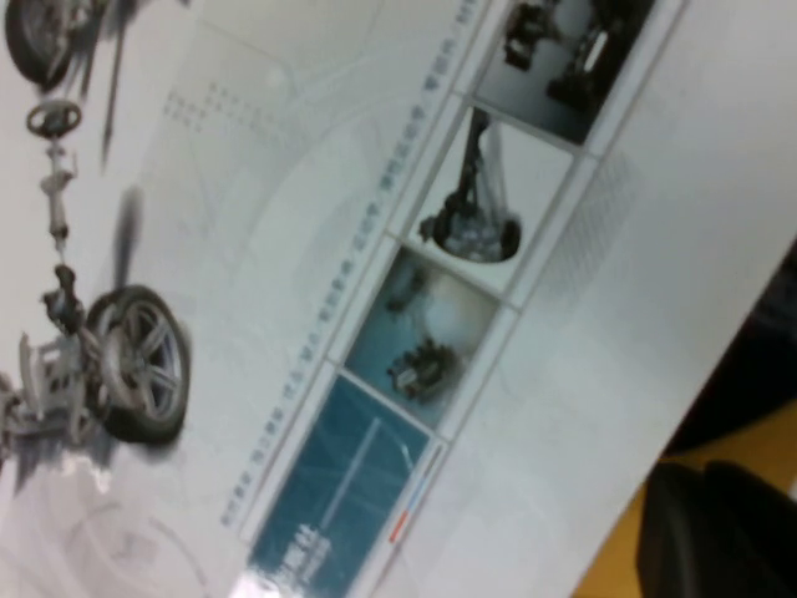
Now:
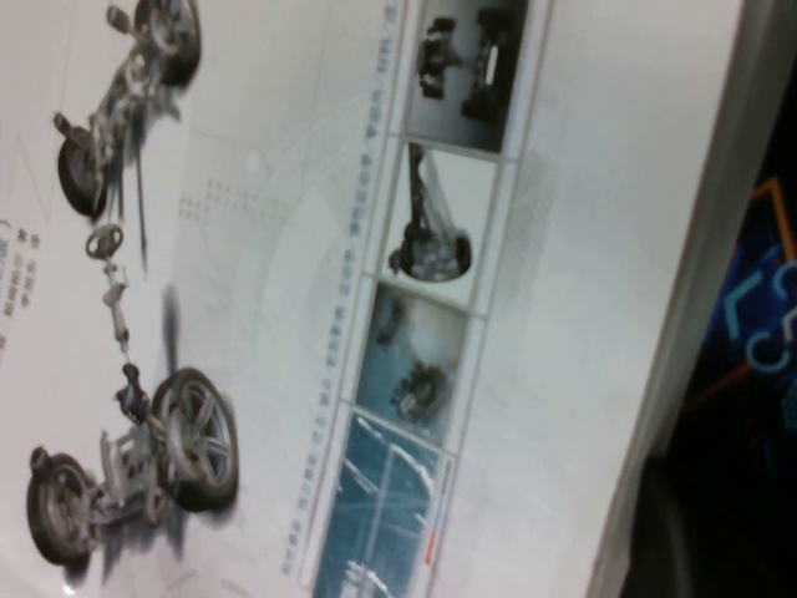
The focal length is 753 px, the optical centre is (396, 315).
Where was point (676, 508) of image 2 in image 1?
on the gripper
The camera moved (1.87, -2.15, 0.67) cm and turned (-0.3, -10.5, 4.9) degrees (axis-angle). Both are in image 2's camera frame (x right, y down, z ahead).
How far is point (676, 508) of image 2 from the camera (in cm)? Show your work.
In image 1: it moves with the camera, so can't triangulate
Depth by eye ≈ 9.9 cm
